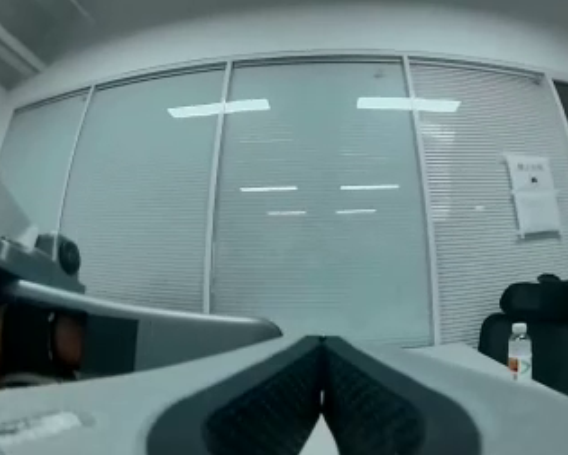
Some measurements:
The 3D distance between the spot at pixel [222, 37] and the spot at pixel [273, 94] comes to 2.2 feet.
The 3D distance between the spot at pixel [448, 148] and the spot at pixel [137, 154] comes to 6.1 feet.
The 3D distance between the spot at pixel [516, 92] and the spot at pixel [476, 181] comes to 2.7 feet.
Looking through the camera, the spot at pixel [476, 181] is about 4.2 feet away.
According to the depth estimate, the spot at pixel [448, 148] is 4.3 feet from the camera.
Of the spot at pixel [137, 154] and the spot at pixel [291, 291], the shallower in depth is the spot at pixel [291, 291].
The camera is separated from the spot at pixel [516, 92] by 4.3 feet.
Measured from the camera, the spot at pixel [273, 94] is 5.1 feet away.
